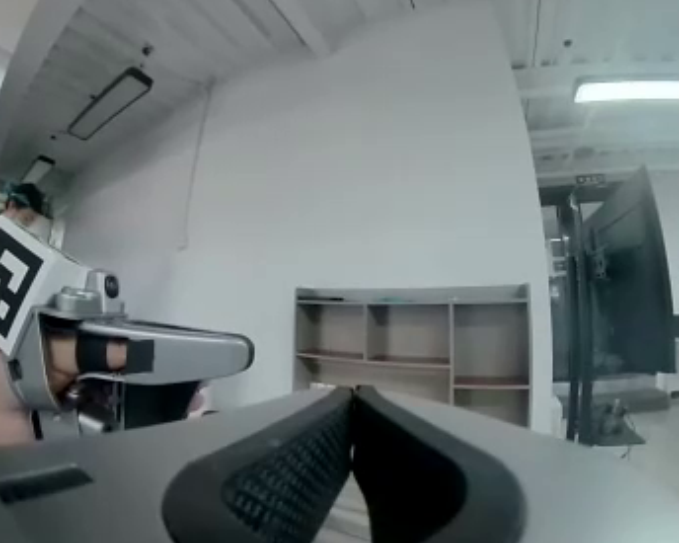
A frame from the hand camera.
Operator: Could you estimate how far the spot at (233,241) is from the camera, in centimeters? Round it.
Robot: 160 centimeters
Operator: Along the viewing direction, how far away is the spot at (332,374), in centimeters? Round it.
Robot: 127 centimeters
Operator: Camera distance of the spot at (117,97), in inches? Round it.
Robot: 61 inches
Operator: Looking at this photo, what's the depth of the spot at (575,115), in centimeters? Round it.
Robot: 187 centimeters
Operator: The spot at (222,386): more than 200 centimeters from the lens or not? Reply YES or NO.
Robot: NO
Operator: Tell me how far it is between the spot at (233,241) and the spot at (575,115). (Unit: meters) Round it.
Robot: 2.84 meters
